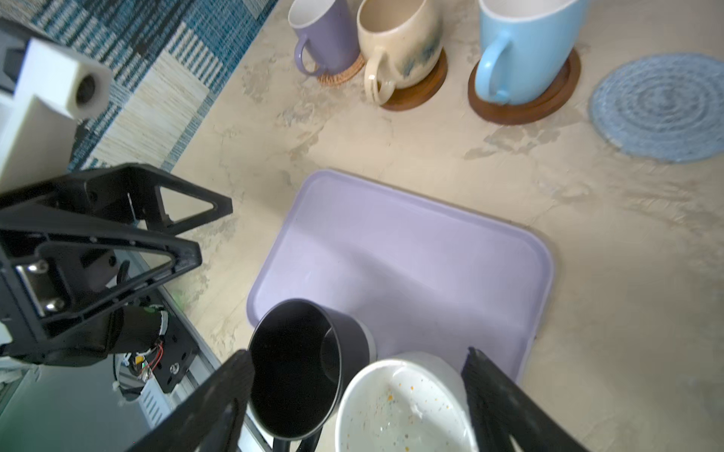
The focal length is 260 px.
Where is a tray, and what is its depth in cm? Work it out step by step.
Pixel: (436, 274)
Endpoints: (274, 243), (540, 319)
Span in pixels = √((540 - 274)² + (319 - 243)²) = 277 px
Actual span ≈ 31.3 cm
Depth = focal length · actual span / span in pixels = 260 · 31.3 / 277 = 29.4 cm
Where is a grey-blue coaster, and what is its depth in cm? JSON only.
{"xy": [657, 102], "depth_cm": 23.4}
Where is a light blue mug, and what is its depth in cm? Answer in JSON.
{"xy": [529, 30], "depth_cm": 19.8}
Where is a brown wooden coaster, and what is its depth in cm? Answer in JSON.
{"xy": [408, 98], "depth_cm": 34.7}
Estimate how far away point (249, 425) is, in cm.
30.4
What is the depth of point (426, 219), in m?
0.290
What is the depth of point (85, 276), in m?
0.144
